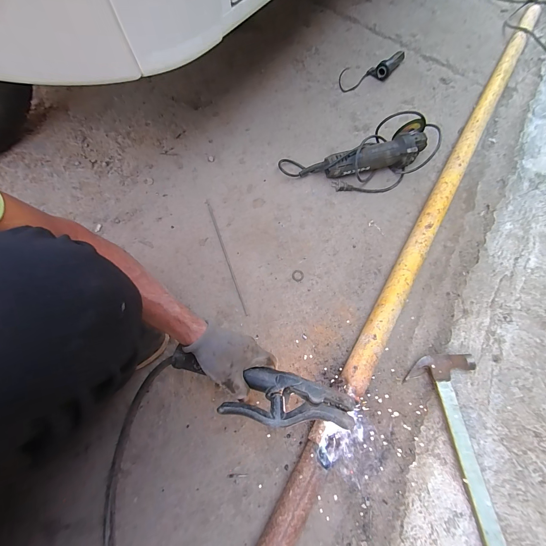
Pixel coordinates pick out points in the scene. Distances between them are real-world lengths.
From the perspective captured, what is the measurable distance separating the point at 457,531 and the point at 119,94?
1.195 m

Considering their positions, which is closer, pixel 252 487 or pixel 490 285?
pixel 252 487

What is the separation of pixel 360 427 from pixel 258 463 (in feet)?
0.598

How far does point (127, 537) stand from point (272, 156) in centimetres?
80.6

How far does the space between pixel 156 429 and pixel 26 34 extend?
0.621 meters

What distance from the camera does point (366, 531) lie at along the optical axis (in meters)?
0.433

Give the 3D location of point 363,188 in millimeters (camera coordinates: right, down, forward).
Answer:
(232, -216, 707)

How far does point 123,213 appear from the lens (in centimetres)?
63.5

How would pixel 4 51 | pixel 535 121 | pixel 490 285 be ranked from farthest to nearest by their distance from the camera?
pixel 535 121 → pixel 490 285 → pixel 4 51

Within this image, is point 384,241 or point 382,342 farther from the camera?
point 384,241

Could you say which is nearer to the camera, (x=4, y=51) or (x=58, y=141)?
(x=4, y=51)

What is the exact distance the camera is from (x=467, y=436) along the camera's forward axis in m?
0.453

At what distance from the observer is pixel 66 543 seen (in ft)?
1.355

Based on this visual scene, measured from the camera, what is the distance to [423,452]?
47.1 centimetres

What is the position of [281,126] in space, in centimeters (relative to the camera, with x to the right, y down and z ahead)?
(2.3, -41.5, 77.7)

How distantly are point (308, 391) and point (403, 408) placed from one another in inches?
9.06

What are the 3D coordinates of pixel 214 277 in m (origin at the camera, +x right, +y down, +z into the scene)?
(-0.124, 0.010, 0.584)

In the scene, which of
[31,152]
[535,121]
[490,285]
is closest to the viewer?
[490,285]

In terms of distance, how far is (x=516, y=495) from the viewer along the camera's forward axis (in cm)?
41.8

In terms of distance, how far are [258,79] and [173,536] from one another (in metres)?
1.093

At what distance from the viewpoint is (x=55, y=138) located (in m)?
0.713

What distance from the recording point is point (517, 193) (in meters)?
0.717

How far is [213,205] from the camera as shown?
656 mm
